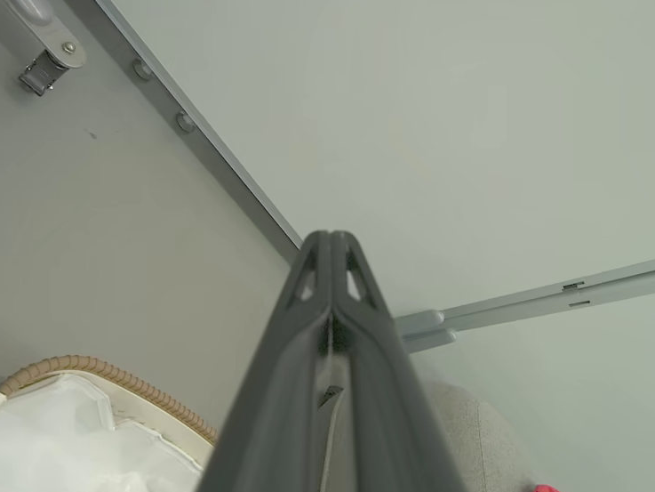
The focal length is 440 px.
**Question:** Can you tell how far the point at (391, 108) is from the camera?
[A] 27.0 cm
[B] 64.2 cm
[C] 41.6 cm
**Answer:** [B]

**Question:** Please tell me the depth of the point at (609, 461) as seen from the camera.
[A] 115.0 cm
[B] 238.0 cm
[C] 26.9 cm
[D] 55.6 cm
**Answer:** [A]

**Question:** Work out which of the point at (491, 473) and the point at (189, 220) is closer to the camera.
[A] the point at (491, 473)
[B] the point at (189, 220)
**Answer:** [A]

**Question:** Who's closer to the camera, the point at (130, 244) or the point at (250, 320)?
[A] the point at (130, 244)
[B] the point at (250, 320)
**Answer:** [A]

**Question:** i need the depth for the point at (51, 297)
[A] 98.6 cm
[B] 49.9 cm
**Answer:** [B]

